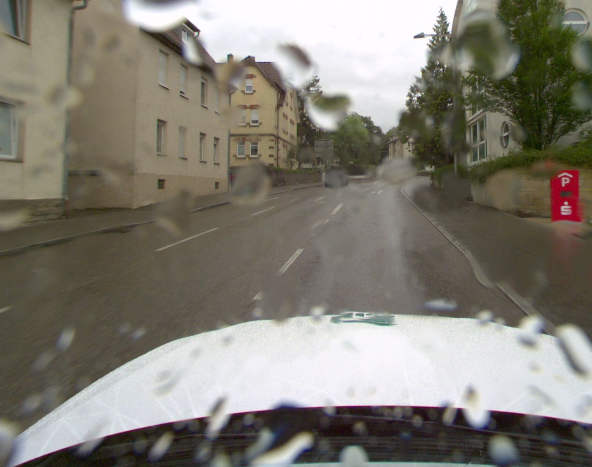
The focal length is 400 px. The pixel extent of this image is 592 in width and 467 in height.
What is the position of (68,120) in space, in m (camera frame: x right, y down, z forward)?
(-6.63, -3.40, 12.61)

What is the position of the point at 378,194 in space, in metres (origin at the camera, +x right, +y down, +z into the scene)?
(5.01, -2.29, 23.17)

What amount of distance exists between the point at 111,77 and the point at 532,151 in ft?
51.2

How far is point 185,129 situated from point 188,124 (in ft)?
0.89

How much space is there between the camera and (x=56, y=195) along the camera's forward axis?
12.7 meters

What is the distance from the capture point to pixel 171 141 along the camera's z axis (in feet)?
61.7

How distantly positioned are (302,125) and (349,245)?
1924 inches

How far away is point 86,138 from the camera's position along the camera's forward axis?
1634cm

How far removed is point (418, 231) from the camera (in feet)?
31.2

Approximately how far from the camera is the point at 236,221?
12.6 m

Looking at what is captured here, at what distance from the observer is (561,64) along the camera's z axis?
1083 cm

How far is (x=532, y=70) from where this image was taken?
1155 centimetres

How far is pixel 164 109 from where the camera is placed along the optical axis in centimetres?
1799

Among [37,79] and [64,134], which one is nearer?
[37,79]

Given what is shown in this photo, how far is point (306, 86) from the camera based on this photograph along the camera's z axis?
53.9 metres

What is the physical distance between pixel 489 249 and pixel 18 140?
469 inches

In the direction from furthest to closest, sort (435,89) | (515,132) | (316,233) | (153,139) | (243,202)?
1. (435,89)
2. (243,202)
3. (153,139)
4. (515,132)
5. (316,233)

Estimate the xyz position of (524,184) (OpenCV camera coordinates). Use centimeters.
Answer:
(704, -142, 1127)

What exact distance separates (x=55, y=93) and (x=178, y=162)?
7.54 meters

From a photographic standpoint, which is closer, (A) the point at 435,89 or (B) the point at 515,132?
(B) the point at 515,132

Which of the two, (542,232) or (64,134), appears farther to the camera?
(64,134)

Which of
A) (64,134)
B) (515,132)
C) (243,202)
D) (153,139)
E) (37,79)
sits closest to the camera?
(37,79)

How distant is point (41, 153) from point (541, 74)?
15277mm
